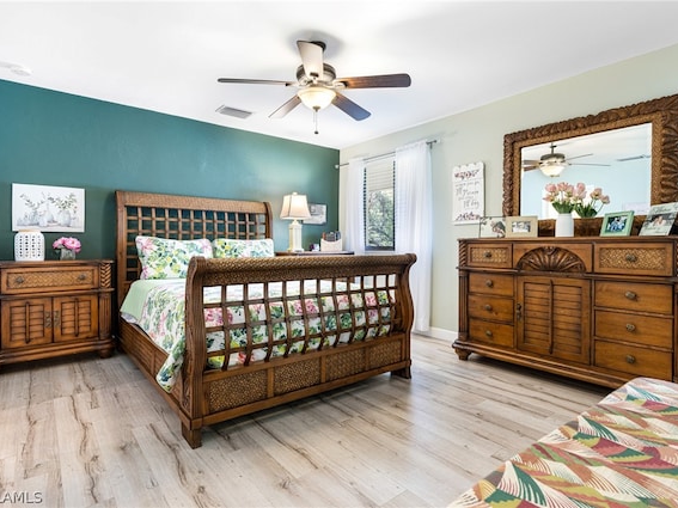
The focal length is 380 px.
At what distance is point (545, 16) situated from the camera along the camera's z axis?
243cm

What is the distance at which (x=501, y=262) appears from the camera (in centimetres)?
335

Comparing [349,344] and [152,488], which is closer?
[152,488]

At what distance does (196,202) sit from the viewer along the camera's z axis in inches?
173

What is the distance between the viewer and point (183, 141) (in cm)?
441

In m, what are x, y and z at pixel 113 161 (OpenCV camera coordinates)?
(-2.36, -0.96, 3.97)

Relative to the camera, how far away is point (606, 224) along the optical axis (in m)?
2.93

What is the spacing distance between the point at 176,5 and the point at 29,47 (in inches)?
55.2

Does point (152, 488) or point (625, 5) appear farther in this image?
point (625, 5)

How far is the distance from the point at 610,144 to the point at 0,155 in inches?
207

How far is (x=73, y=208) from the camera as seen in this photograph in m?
3.76

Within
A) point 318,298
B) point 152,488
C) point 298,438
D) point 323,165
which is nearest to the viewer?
point 152,488

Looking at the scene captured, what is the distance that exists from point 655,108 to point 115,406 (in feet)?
14.4

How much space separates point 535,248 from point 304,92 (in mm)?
2216

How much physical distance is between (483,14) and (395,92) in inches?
51.9

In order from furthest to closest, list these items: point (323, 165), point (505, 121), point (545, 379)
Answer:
point (323, 165) → point (505, 121) → point (545, 379)

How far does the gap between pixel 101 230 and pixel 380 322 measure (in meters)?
3.06

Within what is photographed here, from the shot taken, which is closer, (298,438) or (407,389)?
(298,438)

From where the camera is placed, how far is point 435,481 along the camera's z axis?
1.76m

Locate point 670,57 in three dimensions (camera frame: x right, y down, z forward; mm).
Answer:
(2435, -1442, 2795)

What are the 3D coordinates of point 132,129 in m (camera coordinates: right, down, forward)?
(-2.21, -1.33, 4.06)

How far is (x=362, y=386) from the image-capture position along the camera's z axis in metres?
2.93

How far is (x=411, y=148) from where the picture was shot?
4616mm
